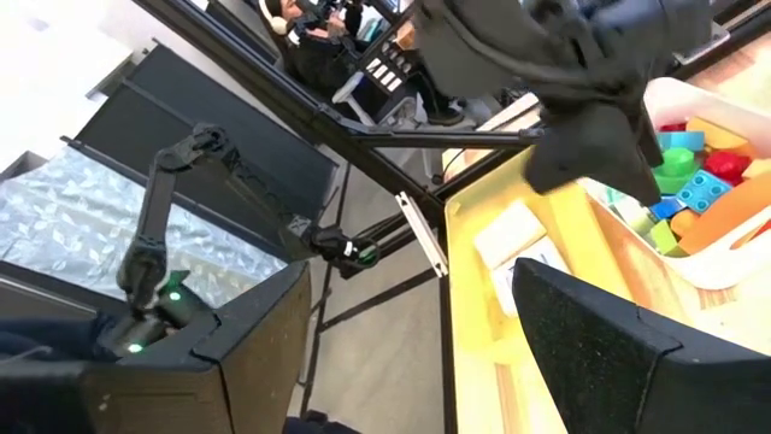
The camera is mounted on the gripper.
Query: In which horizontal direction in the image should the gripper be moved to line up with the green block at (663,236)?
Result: Right
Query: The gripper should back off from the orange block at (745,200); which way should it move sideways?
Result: Left
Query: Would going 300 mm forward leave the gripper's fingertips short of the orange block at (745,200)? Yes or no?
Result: No
